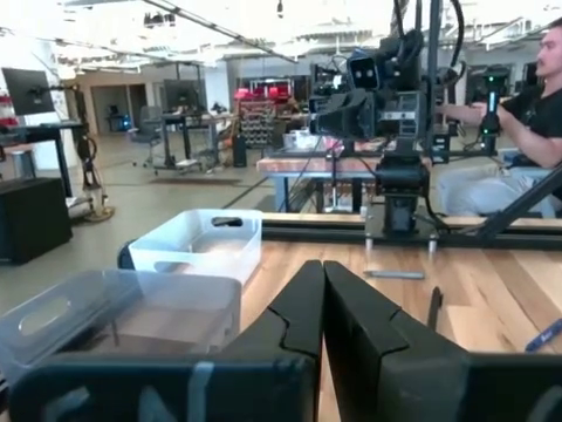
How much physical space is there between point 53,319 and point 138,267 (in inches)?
4.73

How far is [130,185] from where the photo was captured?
4.857 metres

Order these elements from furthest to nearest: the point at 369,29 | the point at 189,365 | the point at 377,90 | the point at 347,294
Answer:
the point at 369,29
the point at 377,90
the point at 347,294
the point at 189,365

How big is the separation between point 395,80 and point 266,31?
185.51 inches

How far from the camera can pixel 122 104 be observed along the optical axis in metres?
5.030

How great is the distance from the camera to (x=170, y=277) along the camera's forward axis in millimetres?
432

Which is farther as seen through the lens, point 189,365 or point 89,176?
point 89,176

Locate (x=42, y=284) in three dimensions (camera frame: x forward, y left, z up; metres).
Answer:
(2.533, 1.572, -0.484)

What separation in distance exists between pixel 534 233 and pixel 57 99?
468.7cm

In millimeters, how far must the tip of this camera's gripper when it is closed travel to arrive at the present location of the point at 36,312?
373

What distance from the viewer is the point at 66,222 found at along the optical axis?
329.2cm

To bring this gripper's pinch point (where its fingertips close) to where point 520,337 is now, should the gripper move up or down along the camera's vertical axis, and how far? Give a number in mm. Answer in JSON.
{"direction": "down", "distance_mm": 116}

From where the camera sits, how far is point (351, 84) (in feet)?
1.763

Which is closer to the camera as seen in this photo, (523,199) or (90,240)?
(523,199)

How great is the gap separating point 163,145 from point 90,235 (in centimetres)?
216.8

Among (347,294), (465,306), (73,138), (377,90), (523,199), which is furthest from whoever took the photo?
(73,138)

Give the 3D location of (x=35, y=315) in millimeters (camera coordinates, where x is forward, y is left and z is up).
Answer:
(371, 237, -102)

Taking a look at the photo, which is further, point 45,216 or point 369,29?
point 369,29

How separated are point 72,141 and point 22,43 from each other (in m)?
1.267

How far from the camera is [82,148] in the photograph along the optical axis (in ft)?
13.277

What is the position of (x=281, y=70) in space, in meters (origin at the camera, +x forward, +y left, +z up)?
(4.880, -0.012, 1.795)

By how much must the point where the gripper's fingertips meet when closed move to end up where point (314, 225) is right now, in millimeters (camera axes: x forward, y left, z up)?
(650, -54, -9)

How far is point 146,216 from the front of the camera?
386.5cm

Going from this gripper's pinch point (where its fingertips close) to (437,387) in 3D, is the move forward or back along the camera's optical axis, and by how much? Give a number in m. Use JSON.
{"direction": "back", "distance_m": 0.068}

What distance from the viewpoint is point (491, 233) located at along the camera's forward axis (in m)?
0.637

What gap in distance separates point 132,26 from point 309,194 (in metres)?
3.710

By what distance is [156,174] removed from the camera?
5.298 metres
